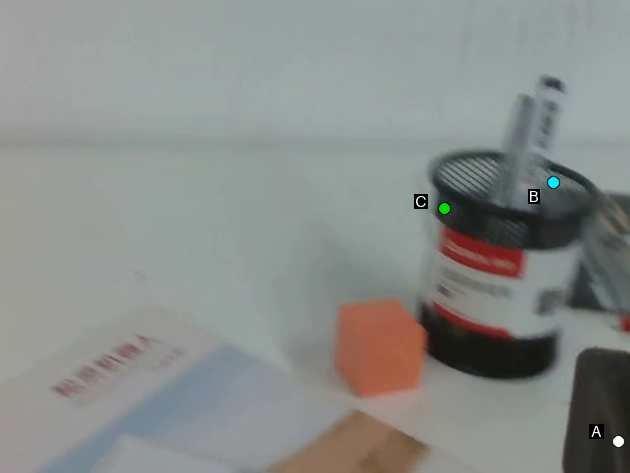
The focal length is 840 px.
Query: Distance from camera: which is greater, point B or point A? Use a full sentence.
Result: Between point B and point A, the greater distance from the camera belongs to point B.
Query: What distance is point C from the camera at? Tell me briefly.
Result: The camera depth at point C is 42.3 centimeters.
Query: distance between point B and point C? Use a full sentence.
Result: Measured in 3D, the distance from point B to point C is 6.6 centimeters.
